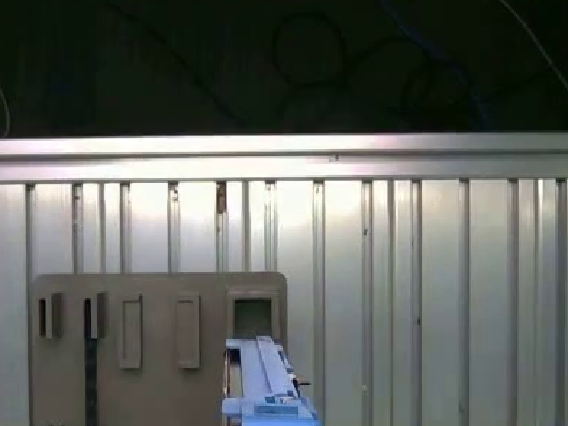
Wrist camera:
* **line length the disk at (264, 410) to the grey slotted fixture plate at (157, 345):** 33.4 cm.
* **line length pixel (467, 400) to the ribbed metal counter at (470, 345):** 4.6 cm.
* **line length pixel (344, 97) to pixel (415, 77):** 16.5 cm.
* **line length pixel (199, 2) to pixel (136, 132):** 32.5 cm.
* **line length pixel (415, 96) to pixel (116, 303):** 103.9 cm.
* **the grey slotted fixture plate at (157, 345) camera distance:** 45.2 cm.
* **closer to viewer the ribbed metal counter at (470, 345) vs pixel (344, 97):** The ribbed metal counter at (470, 345).
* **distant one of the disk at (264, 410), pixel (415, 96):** Pixel (415, 96).
